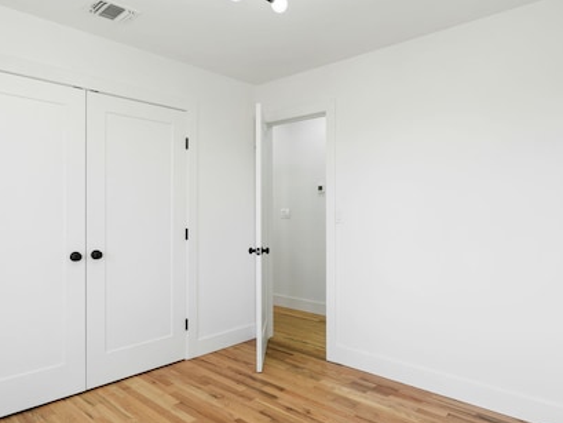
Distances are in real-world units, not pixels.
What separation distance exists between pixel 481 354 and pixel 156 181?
2.80m

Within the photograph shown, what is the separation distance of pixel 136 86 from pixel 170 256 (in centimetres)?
142

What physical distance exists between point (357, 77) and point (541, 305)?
7.16 feet

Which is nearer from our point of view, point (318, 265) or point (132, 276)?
point (132, 276)

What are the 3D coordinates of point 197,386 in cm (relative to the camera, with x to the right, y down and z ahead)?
(-62, 131, 300)

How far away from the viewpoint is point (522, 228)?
2377 millimetres

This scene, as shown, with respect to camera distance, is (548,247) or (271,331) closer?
(548,247)

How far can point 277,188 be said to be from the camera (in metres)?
5.44

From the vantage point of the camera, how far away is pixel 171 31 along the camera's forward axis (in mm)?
2933

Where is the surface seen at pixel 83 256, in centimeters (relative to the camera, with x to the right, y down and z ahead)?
(-143, 33, 300)

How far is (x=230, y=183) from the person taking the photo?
12.9ft

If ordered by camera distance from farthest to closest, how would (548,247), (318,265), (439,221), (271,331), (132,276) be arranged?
(318,265) → (271,331) → (132,276) → (439,221) → (548,247)

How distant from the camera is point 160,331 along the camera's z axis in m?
3.41

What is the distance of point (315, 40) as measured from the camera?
300 cm

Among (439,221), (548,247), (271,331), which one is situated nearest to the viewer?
(548,247)

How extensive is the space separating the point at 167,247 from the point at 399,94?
229 centimetres

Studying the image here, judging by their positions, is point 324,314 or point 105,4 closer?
point 105,4

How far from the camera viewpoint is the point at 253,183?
413cm

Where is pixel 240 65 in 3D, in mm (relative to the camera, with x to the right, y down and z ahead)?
(-355, -1306, 3585)

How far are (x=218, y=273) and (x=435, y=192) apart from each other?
2131 mm

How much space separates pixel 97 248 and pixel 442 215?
8.41 feet

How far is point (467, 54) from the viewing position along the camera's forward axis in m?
2.64

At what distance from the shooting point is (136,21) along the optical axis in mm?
2809
